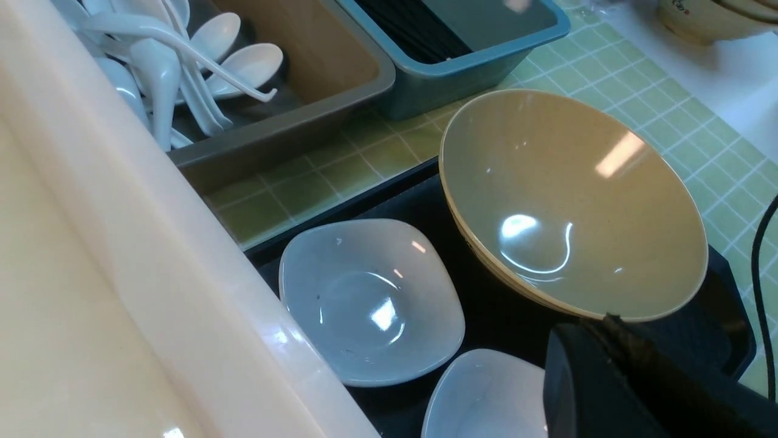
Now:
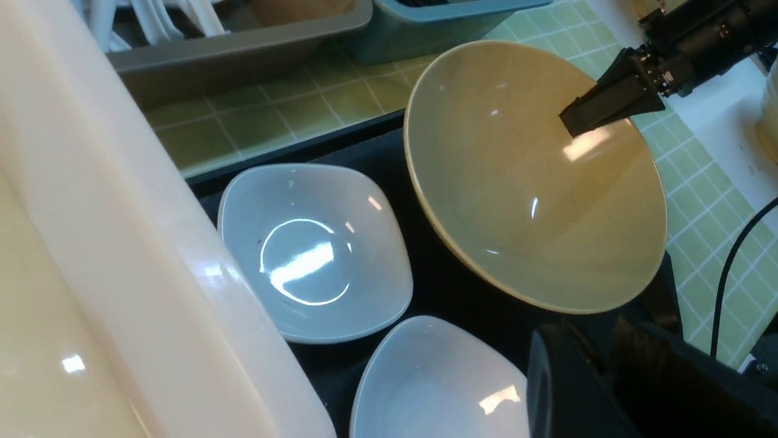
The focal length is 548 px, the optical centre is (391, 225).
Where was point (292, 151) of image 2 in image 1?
[339, 210]
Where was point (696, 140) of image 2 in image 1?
[744, 139]
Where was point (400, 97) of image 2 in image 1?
[434, 145]
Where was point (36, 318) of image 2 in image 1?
[133, 388]
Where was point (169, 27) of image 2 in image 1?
[220, 117]
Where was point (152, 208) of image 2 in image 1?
[218, 281]
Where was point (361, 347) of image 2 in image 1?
[423, 387]
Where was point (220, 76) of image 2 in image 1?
[268, 154]
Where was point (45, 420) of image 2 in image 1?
out of view
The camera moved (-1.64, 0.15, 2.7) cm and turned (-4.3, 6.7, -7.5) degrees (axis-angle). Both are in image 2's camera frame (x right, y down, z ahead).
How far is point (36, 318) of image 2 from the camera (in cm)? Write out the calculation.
Same point in image 1: (133, 388)
Lens distortion: small
Without the rotation = (133, 388) rotated by (4.3, -6.7, 7.5) degrees = (38, 313)
Shift in y = 313 − 318 = -5 px, too small to triangulate
Estimated depth ≈ 29.3 cm
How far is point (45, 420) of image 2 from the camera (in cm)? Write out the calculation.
Same point in image 1: out of view, so can't triangulate
Estimated depth ≈ 27.3 cm
